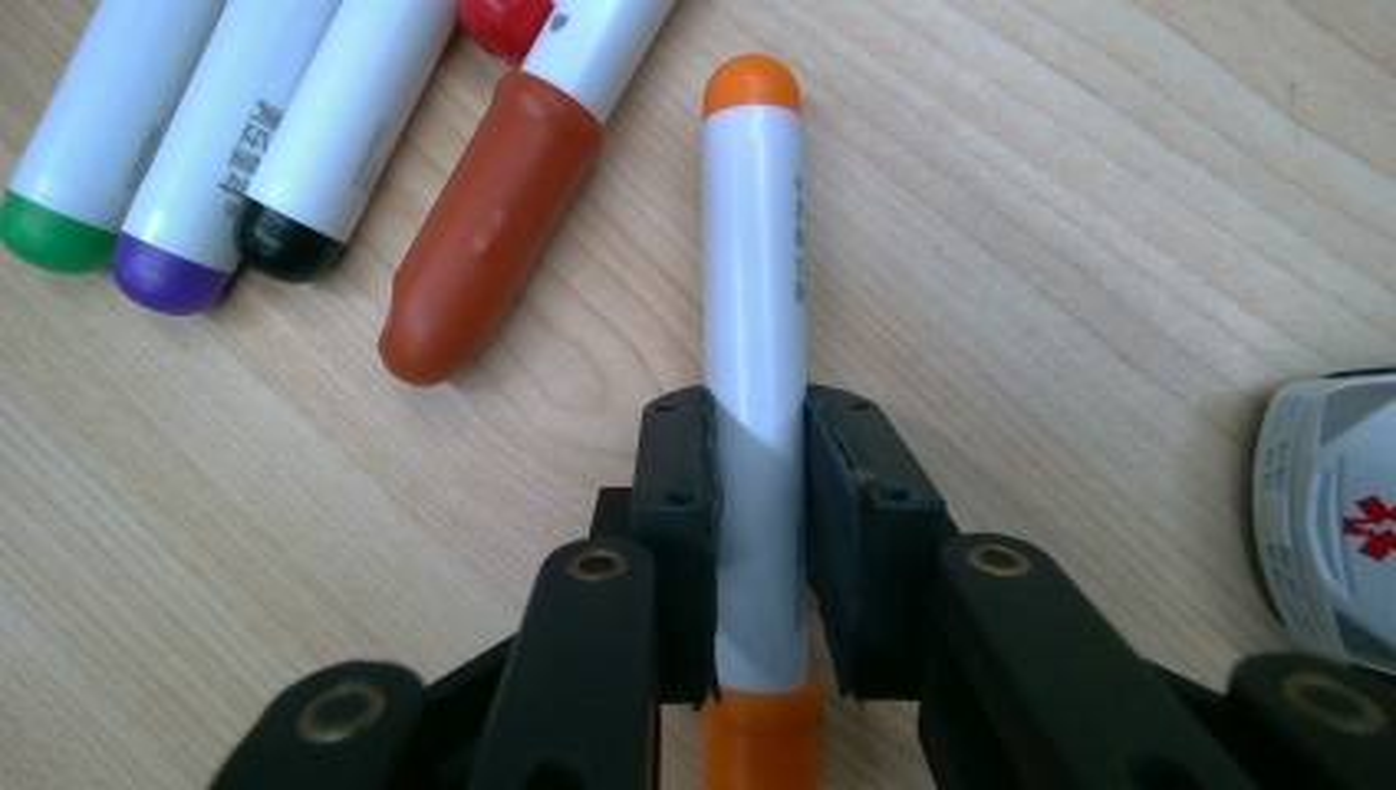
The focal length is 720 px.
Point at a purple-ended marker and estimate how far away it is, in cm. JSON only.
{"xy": [205, 182], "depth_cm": 10.5}
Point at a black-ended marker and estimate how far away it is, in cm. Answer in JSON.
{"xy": [337, 133], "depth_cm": 10.5}
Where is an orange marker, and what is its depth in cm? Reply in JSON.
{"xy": [755, 330], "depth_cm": 8.4}
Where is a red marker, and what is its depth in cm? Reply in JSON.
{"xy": [495, 232], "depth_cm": 10.0}
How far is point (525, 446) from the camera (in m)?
0.113
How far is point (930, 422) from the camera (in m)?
0.110
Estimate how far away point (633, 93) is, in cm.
11.4
